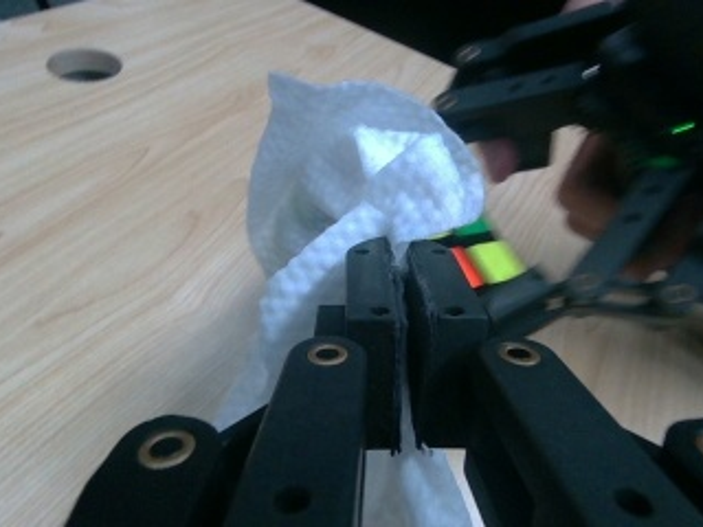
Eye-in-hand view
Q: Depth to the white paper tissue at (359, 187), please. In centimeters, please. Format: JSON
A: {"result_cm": 10.9}
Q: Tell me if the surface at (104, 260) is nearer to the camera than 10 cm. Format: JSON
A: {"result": false}
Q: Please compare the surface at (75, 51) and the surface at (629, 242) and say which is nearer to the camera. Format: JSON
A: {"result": "surface at (629, 242)"}
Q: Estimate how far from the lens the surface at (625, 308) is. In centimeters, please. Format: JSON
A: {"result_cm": 13.4}
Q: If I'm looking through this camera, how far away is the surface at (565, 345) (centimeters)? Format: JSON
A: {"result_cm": 26.0}
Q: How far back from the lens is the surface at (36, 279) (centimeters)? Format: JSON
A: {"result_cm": 22.4}
